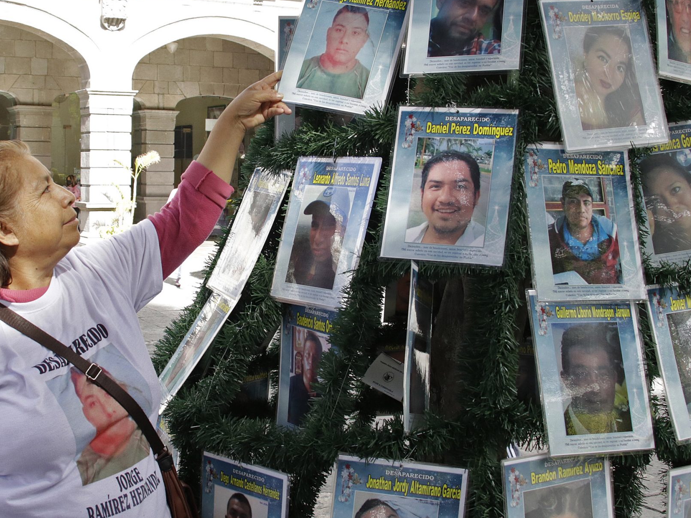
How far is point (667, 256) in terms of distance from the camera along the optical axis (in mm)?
2087

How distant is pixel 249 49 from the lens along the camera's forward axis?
20626 millimetres

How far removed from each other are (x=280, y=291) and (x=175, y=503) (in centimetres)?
54

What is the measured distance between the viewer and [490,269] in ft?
6.17

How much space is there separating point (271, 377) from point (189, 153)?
1983 cm

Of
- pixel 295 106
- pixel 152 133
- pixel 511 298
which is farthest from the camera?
pixel 152 133

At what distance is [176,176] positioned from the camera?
21.1 meters

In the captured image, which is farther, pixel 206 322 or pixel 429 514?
pixel 206 322

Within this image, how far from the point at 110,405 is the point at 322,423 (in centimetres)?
51

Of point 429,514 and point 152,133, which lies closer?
point 429,514

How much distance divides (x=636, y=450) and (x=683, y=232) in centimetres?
51

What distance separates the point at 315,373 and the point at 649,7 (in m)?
1.08

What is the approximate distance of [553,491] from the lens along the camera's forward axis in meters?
1.91

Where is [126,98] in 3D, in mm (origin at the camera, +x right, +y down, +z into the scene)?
(-3757, -2751, 16021)

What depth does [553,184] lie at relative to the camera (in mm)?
1918

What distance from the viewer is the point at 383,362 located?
2427 millimetres

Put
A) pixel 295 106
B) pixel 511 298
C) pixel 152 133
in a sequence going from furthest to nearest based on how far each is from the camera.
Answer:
pixel 152 133, pixel 295 106, pixel 511 298

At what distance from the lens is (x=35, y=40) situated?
61.1 feet

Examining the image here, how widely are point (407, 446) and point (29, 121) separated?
60.4 ft

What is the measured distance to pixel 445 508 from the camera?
1909 mm

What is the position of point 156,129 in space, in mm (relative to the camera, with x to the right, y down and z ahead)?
(-3958, -2714, 19533)

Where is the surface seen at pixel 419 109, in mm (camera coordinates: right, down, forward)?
(153, -309, 1952)

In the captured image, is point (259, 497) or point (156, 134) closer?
point (259, 497)
